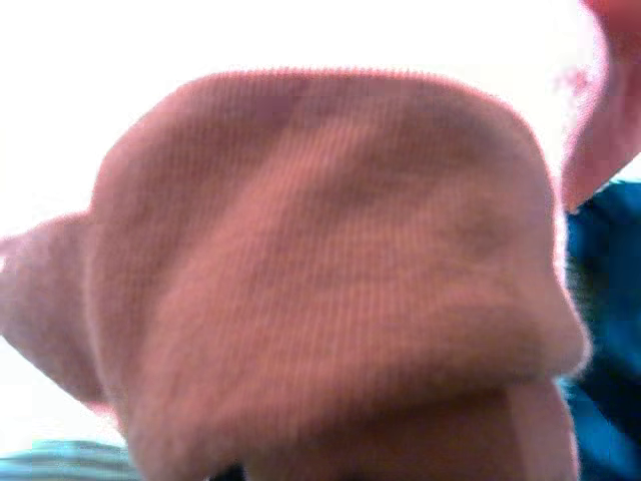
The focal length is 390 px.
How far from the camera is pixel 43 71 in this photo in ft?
0.43
